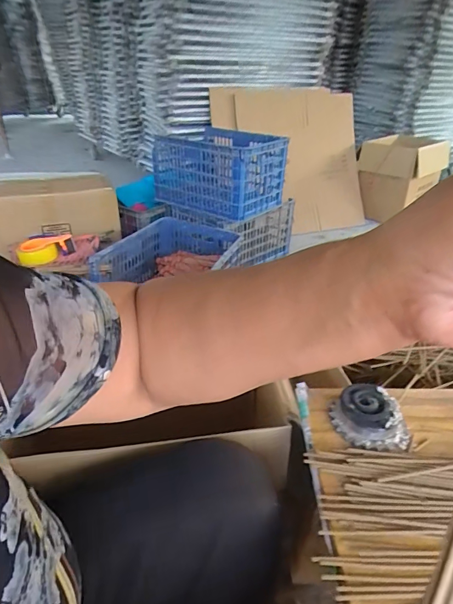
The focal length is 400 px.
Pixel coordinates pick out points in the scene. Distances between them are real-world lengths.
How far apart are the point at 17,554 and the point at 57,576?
3.8 centimetres

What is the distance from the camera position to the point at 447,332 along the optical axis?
158 mm

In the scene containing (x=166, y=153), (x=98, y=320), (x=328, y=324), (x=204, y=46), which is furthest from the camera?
(x=204, y=46)

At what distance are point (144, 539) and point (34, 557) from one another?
180 mm

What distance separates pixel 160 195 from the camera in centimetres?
165.2

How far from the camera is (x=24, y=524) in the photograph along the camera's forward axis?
0.208 metres

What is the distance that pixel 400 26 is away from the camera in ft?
7.275

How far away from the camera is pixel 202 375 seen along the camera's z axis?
246 mm

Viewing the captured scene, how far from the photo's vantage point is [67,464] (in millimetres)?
470

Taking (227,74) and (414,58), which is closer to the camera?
(227,74)

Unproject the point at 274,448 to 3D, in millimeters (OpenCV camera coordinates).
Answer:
(62, 189, 519)

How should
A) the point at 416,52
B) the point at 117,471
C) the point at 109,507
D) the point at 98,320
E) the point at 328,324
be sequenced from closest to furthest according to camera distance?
the point at 328,324 < the point at 98,320 < the point at 109,507 < the point at 117,471 < the point at 416,52

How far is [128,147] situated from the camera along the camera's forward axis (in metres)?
2.429

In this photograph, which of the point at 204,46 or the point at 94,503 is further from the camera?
the point at 204,46

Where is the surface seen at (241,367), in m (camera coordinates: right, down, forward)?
(0.008, 0.038, 0.233)

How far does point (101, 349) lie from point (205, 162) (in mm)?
1278

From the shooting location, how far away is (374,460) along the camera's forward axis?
43.6 cm

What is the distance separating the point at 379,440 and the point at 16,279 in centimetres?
41.2

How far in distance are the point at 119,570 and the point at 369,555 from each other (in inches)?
8.79

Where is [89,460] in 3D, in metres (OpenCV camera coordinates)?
(-0.163, 0.188, 0.475)

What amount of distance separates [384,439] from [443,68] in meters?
2.441

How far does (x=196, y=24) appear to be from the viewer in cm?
172.0

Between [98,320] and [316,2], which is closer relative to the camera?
[98,320]
